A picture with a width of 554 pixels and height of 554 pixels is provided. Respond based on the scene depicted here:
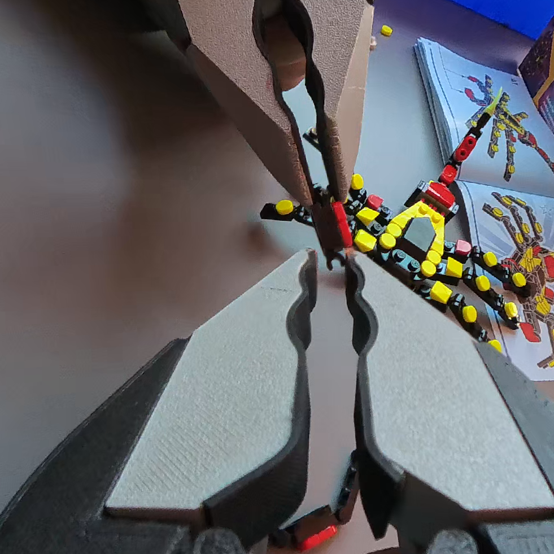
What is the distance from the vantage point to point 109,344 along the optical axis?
0.184m

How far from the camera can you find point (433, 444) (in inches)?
2.74

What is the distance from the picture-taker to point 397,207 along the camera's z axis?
0.259 metres

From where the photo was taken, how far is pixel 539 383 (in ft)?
0.722

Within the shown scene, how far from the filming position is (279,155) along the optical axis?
0.494 ft

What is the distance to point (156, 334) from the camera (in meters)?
0.190

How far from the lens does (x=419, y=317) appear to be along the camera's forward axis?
0.099 meters
